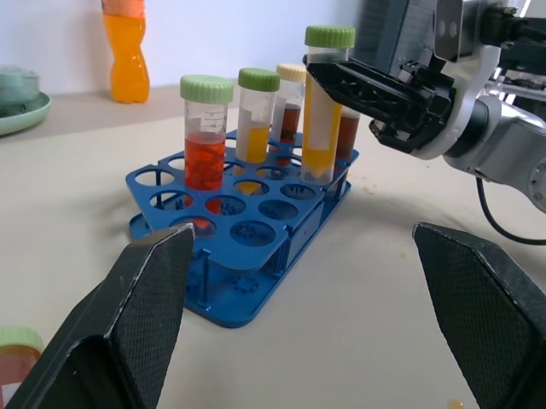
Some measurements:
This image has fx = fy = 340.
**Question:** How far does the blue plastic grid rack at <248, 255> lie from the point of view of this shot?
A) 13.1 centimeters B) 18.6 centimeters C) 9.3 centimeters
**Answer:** B

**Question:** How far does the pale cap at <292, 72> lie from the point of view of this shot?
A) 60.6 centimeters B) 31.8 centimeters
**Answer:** B

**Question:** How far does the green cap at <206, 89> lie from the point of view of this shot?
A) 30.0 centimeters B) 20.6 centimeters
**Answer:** B

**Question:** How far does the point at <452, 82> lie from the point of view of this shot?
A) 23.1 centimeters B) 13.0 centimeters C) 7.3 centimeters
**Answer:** A

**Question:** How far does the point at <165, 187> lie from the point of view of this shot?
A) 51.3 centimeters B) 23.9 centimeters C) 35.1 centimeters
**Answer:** B

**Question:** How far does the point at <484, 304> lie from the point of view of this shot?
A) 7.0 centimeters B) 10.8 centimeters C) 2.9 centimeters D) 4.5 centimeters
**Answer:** A

